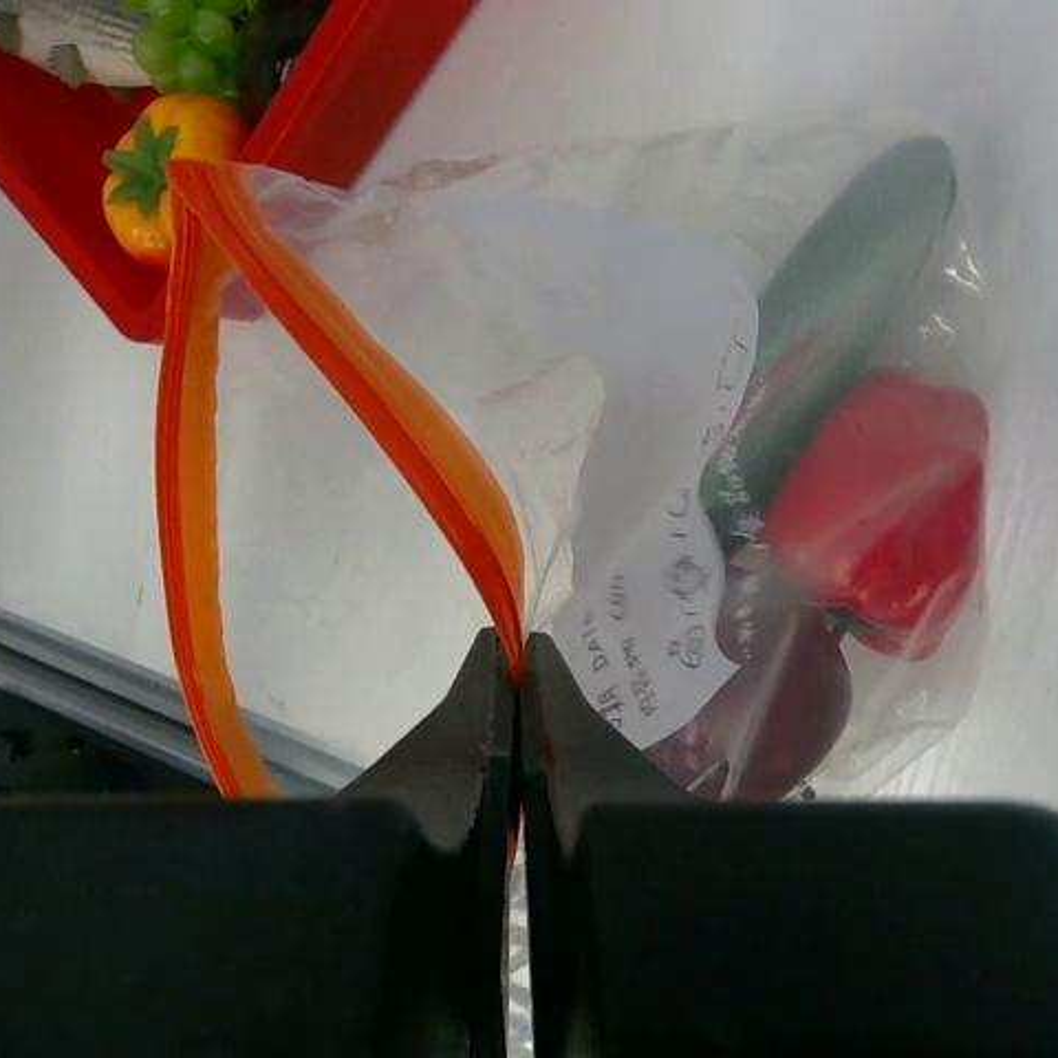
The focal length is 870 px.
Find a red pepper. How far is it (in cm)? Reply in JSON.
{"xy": [878, 508], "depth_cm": 29.2}
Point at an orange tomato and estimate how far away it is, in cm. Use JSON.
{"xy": [181, 126], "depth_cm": 36.4}
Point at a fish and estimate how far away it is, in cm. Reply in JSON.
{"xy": [73, 38], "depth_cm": 42.2}
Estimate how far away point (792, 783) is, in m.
0.30
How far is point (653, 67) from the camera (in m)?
0.35
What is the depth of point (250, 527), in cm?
45.7
